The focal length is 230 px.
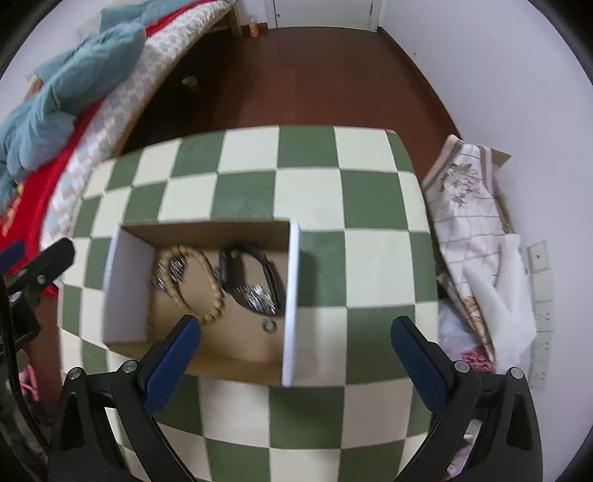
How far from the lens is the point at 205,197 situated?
257mm

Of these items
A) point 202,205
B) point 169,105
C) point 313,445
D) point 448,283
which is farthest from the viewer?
point 169,105

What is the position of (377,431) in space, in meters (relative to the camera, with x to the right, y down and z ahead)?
(0.087, 0.191, 0.176)

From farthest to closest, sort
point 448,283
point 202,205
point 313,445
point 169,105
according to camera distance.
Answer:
1. point 169,105
2. point 448,283
3. point 202,205
4. point 313,445

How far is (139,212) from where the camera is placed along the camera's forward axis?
0.26 m

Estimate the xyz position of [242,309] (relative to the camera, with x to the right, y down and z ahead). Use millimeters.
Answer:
(-52, 58, 220)

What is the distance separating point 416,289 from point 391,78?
134.8 cm

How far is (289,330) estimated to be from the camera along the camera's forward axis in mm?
145

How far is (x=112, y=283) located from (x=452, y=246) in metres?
0.65

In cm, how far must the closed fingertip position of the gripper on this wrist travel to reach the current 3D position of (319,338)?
9.6

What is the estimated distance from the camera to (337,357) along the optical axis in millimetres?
203

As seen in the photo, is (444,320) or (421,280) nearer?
(421,280)

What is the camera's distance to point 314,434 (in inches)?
7.09

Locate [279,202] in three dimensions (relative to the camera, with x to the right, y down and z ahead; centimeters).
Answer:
(-1.7, -5.5, 25.0)

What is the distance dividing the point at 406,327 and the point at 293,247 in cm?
9.4

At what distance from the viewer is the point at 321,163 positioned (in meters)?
0.26

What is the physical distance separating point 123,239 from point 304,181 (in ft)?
0.69

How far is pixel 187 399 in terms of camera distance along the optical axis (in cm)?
19.3

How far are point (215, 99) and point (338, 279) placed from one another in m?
1.17

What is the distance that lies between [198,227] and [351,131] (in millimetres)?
234

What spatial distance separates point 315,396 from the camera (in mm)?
193

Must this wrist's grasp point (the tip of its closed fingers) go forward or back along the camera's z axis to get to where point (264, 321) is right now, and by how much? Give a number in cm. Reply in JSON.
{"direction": "forward", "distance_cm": 8.5}

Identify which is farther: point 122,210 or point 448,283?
point 448,283

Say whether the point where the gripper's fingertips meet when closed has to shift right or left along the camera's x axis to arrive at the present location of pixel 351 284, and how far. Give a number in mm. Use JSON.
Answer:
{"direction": "right", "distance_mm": 55}

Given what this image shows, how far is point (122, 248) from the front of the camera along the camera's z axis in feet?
0.60

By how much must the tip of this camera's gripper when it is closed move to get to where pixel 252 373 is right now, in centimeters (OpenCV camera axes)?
(-3.4, 5.8, 2.8)

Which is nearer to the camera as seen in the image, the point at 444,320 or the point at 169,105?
the point at 444,320
